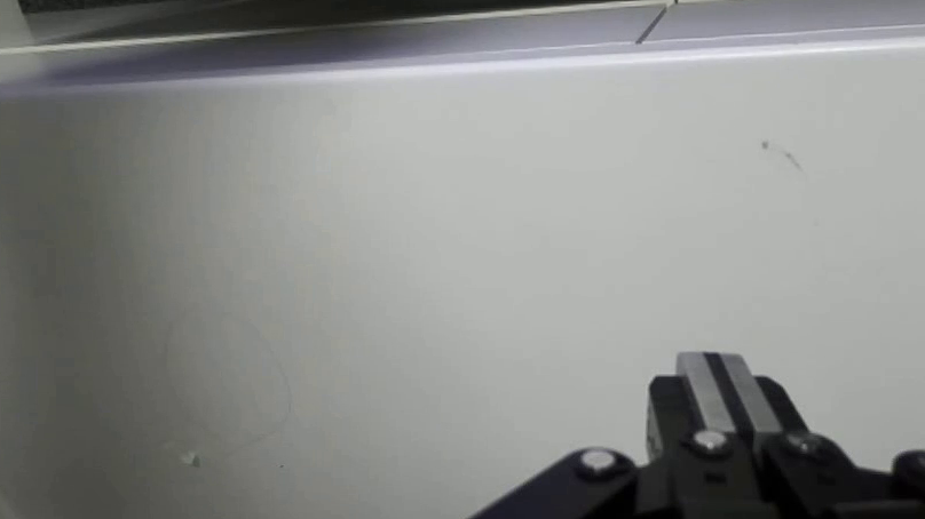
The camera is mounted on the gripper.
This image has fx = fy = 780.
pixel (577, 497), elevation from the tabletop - 25.4 cm.
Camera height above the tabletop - 33.9 cm.
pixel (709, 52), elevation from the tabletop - 0.0 cm.
